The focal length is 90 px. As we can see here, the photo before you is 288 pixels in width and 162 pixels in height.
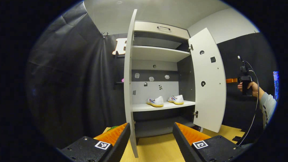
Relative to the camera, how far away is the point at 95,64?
90.8cm

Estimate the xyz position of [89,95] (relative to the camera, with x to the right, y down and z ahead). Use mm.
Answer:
(-563, 164, 747)

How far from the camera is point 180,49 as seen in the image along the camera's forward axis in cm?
79.7

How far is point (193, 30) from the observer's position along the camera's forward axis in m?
1.810

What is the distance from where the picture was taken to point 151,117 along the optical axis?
73.9 cm

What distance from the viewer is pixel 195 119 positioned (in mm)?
516

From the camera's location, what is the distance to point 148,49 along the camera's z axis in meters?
0.597

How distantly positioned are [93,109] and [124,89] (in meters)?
0.764

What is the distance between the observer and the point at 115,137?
87 mm

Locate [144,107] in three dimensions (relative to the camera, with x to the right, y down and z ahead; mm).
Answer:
(-3, 191, 515)

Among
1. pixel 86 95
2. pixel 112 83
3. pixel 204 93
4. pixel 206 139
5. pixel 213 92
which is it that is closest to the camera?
pixel 206 139

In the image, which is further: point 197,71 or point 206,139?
point 197,71

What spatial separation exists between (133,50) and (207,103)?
0.679 meters

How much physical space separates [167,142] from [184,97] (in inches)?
19.14

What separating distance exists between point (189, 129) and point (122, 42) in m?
1.227

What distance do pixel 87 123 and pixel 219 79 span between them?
1.092 meters

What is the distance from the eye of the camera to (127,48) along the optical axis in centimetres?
24.6

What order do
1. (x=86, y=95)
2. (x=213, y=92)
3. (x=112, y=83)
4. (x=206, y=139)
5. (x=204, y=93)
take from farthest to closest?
(x=112, y=83)
(x=86, y=95)
(x=204, y=93)
(x=213, y=92)
(x=206, y=139)

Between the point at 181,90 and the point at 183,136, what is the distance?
784 mm

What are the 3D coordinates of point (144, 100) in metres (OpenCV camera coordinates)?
(0.005, 0.209, 0.799)

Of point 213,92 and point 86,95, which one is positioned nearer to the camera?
point 213,92

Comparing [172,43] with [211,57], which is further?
[172,43]

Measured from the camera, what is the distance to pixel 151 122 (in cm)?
63.4
